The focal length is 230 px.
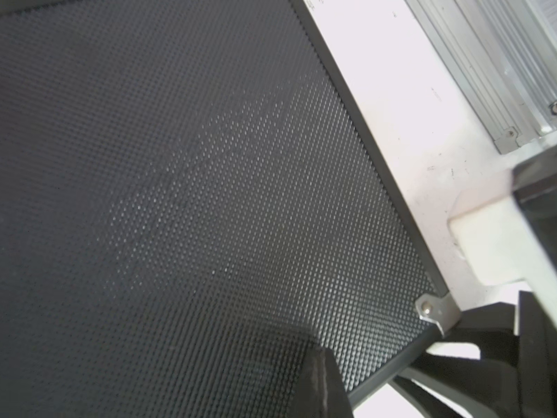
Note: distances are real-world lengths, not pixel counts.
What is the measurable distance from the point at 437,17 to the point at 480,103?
0.249 ft

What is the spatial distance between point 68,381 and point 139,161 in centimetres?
7.6

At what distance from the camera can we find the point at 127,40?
0.106 metres

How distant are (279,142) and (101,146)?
7.1 cm

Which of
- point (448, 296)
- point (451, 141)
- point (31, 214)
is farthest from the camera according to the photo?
point (451, 141)

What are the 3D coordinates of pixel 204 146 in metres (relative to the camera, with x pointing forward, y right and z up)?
(0.104, -0.031, 0.025)

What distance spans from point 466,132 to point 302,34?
0.168 meters

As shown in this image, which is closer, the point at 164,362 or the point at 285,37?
the point at 164,362

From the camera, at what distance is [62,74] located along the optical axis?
100 millimetres

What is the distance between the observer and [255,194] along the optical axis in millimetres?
105

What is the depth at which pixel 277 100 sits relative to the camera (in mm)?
113

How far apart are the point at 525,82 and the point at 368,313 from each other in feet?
0.668

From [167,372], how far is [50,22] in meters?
0.137

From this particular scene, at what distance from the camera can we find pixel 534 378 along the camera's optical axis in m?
0.079

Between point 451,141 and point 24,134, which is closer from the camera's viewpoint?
point 24,134

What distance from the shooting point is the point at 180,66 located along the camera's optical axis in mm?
108

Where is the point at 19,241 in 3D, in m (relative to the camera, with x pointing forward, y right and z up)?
(0.088, -0.089, -0.011)

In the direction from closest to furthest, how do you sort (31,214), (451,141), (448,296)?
1. (31,214)
2. (448,296)
3. (451,141)

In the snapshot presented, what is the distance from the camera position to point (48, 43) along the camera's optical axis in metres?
0.101

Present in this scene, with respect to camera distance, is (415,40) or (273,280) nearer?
(273,280)

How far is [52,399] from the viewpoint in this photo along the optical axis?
0.084 metres

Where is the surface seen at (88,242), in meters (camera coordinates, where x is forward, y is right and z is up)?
(0.091, -0.069, -0.012)

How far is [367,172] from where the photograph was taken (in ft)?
0.383
